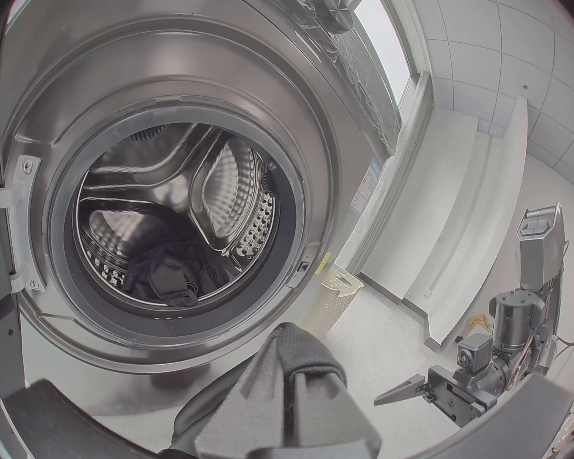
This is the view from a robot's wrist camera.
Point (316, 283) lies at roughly 39 cm from the camera.
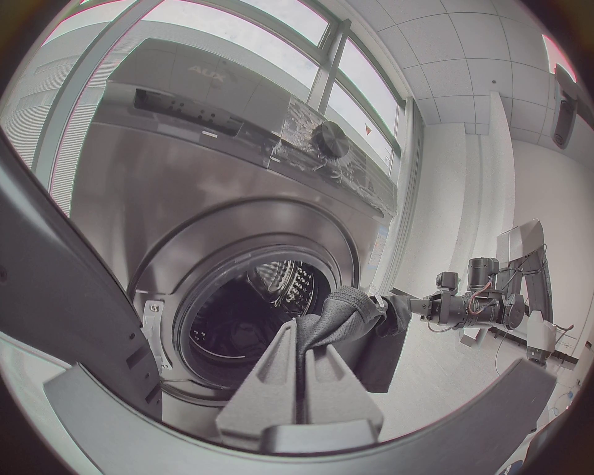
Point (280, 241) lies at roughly 23 cm from the camera.
